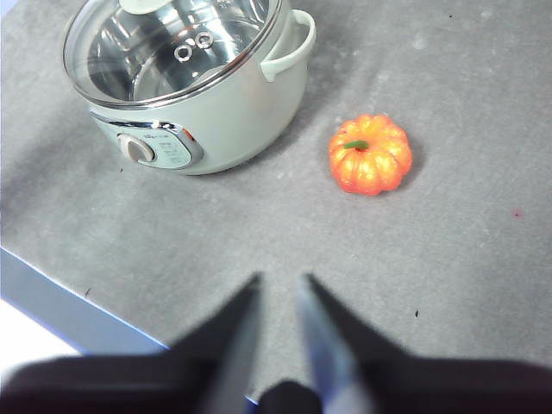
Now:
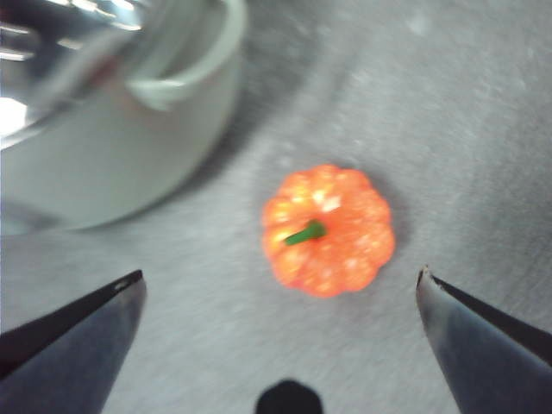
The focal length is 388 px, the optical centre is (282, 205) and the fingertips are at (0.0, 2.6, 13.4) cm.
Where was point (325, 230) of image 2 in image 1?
[368, 144]
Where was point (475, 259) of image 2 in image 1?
[468, 171]
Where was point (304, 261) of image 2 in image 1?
[356, 162]
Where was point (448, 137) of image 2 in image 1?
[443, 105]
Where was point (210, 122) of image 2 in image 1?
[292, 102]
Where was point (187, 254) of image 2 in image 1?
[278, 188]
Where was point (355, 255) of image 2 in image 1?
[387, 156]
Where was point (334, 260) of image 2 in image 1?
[374, 160]
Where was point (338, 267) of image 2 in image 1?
[377, 164]
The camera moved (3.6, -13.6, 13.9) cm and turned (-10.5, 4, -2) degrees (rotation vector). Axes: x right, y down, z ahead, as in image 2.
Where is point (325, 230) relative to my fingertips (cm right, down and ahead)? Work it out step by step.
Match in image 1: (368, 144)
Lens distortion: small
With the camera's turn undone = (368, 144) rotated by (10.5, -4, 2) degrees = (347, 72)
Shift in y = 72 - 230 = -158 px
Pixels from centre = 72 - 205 = -133 px
Depth = (focal length × move down - pixels from centre × move ahead) / shift = (388 × (-13.6) - (-133) × 13.9) / (-158) = (-5276.8 - (-1848.7)) / (-158) = -3428.1 / (-158) = 21.7 cm
Right of the camera = (x - centre x) × depth / focal length = (325 - 282) × 21.7 / 388 = 2.4 cm
Down from the camera = (y - centre y) × depth / focal length = (230 - 205) × 21.7 / 388 = 1.4 cm
From the fingertips = (right, down, depth) - fingertips = (2.4, 1.4, 21.7) - (0.0, 2.6, 13.4) = (2.4, -1.2, 8.3) cm
If I closed now, would that point be between the fingertips? no
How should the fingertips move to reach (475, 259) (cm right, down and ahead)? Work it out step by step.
Match in image 1: (468, 171)
Lens distortion: small
With the camera's turn undone = (468, 171) rotated by (10.5, -4, 2) degrees = (443, 106)
Shift in y = 106 - 259 = -153 px
Pixels from centre = 106 - 205 = -99 px
Depth = (focal length × move down - pixels from centre × move ahead) / shift = (388 × (-13.6) - (-99) × 13.9) / (-153) = (-5276.8 - (-1376.1)) / (-153) = -3900.7 / (-153) = 25.5 cm
Right of the camera = (x - centre x) × depth / focal length = (475 - 282) × 25.5 / 388 = 12.7 cm
Down from the camera = (y - centre y) × depth / focal length = (259 - 205) × 25.5 / 388 = 3.5 cm
From the fingertips = (right, down, depth) - fingertips = (12.7, 3.5, 25.5) - (0.0, 2.6, 13.4) = (12.7, 0.9, 12.1) cm
If I closed now, would that point be between the fingertips? no
